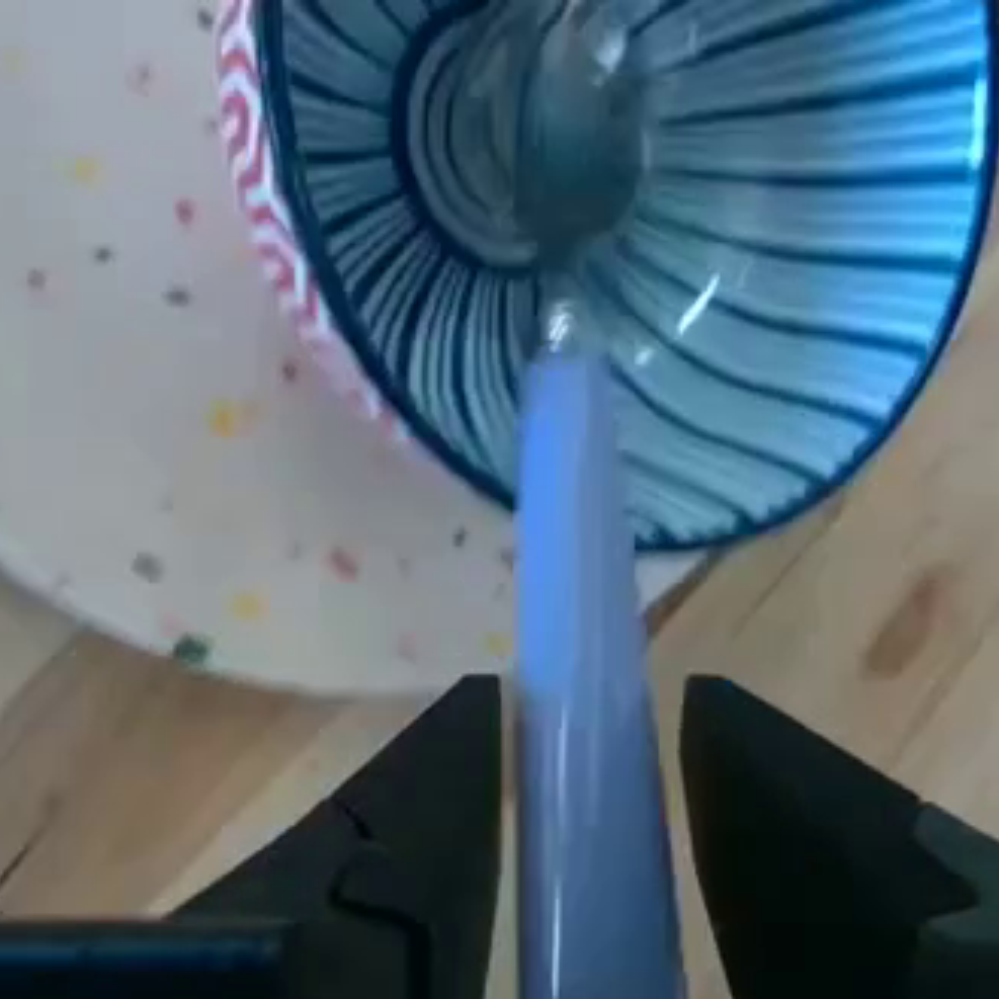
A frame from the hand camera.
- Determine how far the end effector tips are from the bowl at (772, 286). [cm] No need to be exact. Leave out the unit.
= 9
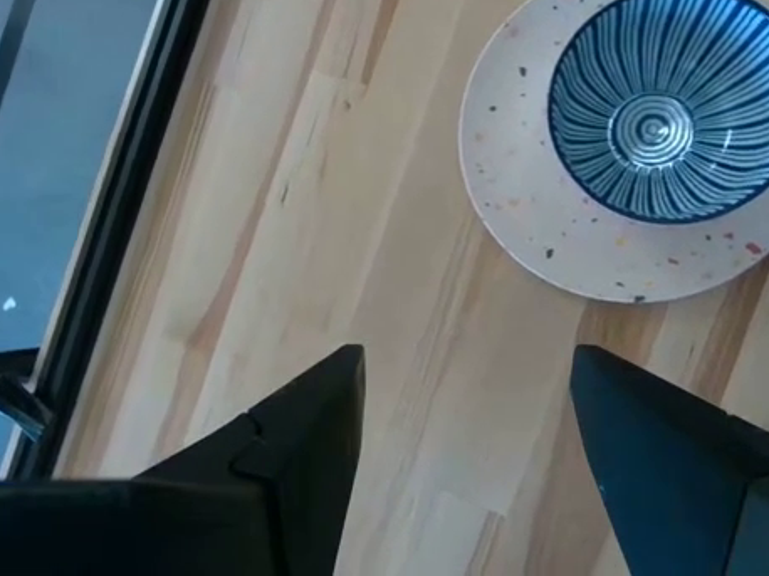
- Determine how far the end effector tips are from the bowl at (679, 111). [cm] No need to be exact. Leave out the unit.
= 25
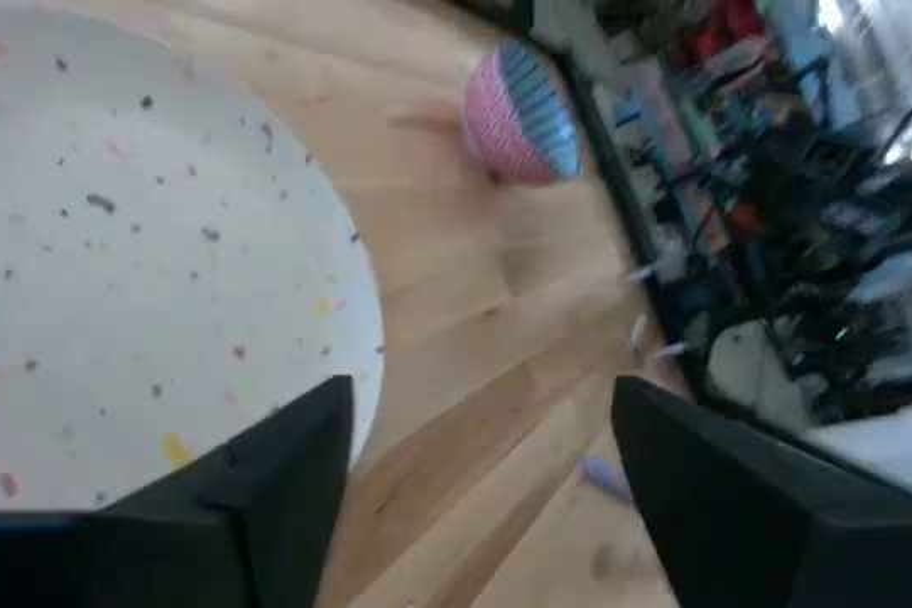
- Determine how far the end effector tips are from the plate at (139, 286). [cm] No need to be exact. Leave out the unit.
= 15
